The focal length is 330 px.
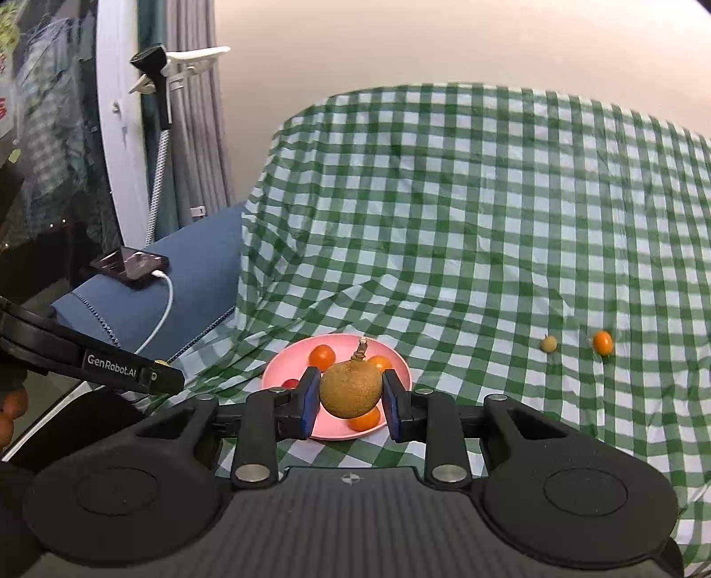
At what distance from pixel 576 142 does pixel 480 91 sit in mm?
254

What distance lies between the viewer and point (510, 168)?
64.7 cm

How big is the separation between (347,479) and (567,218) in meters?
0.72

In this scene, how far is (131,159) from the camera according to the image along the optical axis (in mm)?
955

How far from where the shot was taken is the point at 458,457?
0.204 feet

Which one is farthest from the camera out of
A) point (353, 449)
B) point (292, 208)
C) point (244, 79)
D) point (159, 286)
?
point (244, 79)

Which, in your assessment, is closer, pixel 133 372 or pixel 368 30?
pixel 133 372

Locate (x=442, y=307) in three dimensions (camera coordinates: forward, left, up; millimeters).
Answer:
(615, -164, -34)

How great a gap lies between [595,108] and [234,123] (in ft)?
3.79

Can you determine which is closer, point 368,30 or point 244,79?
point 368,30

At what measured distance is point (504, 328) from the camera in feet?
1.78

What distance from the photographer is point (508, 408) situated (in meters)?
0.08

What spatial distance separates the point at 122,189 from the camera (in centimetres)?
97.8

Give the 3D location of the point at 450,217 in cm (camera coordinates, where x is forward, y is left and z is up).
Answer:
(67.7, -20.1, 15.1)

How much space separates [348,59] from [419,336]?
0.83 metres

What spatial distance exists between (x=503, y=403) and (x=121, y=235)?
1.35 meters

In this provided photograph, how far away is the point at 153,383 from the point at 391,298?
539 mm

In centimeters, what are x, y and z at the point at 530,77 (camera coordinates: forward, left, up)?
(65.9, -46.0, 56.1)

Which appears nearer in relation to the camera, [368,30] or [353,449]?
[353,449]

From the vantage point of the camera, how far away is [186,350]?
0.47m

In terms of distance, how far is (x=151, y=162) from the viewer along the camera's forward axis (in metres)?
0.89

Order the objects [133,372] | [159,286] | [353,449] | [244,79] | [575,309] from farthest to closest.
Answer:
[244,79] > [575,309] > [159,286] > [353,449] > [133,372]

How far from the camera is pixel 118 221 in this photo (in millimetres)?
1010
